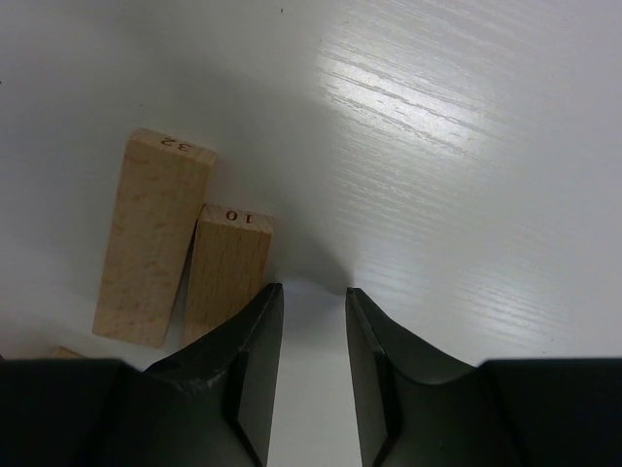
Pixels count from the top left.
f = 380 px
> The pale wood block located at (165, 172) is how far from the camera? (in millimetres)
114
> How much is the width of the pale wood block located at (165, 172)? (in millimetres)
24
